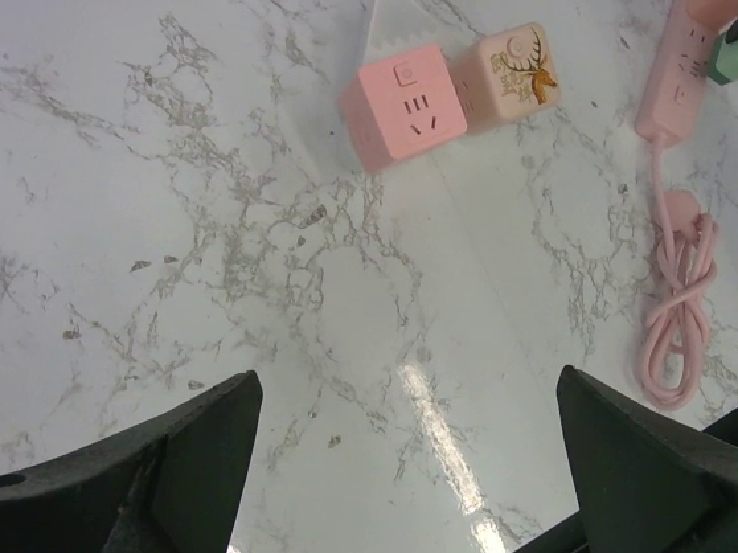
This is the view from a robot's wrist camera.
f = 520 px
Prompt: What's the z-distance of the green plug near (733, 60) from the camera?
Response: 17.1 inches

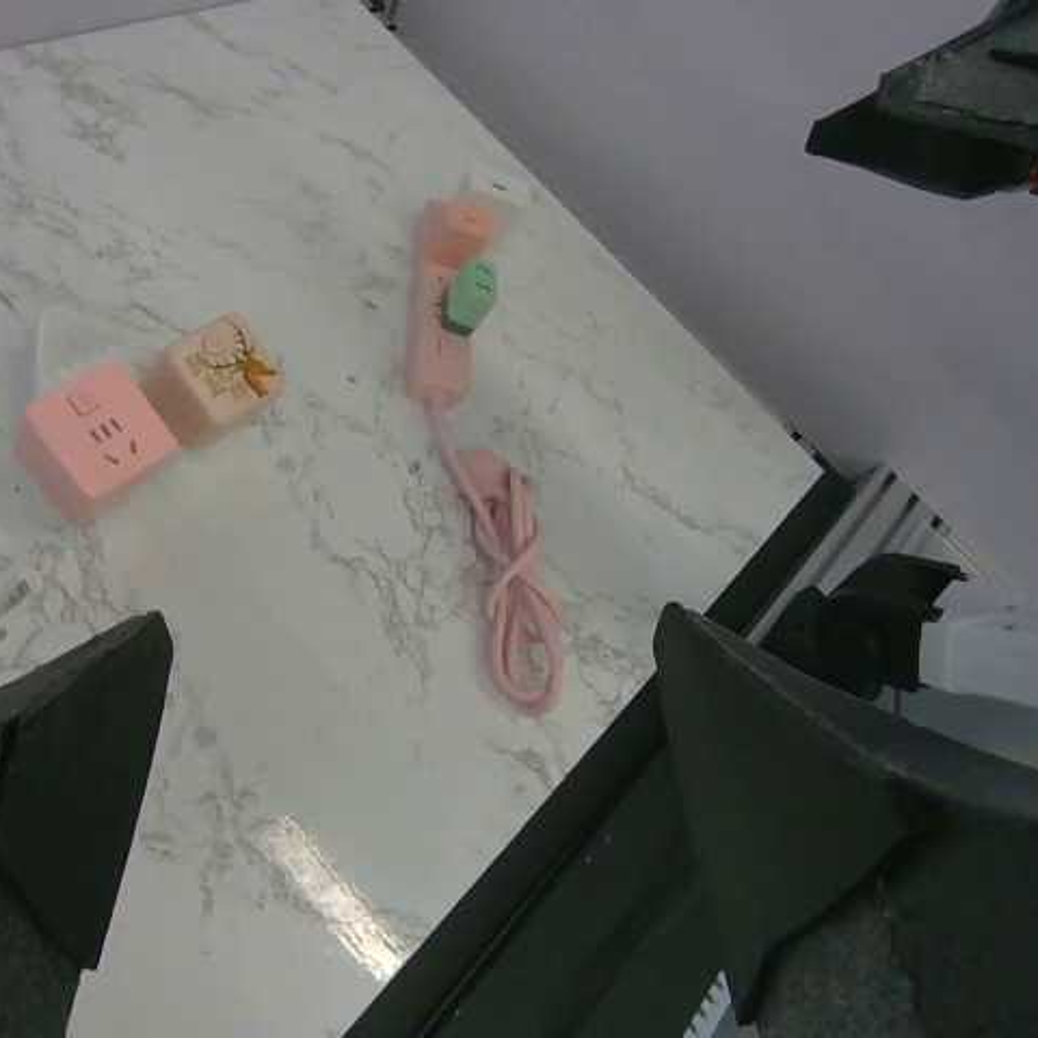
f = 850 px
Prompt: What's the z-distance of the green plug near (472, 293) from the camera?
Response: 25.1 inches

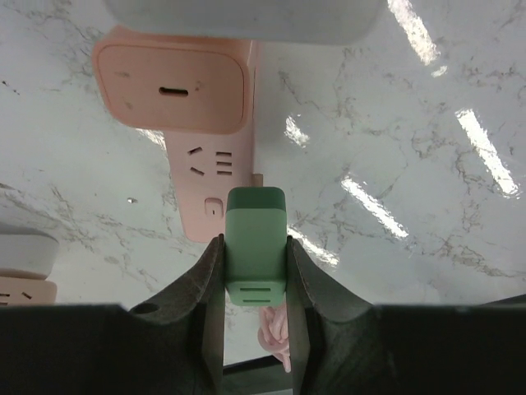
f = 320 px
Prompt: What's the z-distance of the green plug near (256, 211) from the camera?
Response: 5.4 inches

